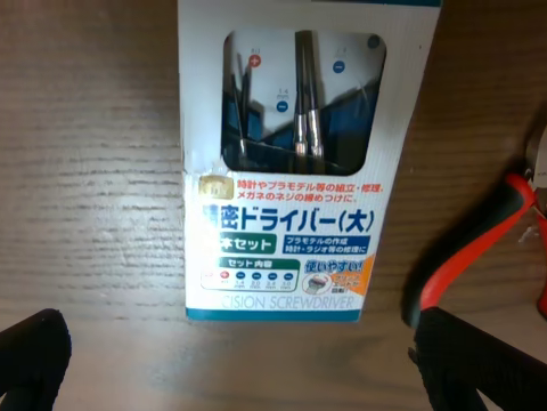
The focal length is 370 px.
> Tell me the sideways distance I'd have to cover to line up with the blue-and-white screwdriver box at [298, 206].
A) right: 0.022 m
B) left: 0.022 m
A
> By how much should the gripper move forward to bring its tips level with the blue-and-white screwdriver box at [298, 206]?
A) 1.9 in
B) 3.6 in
A
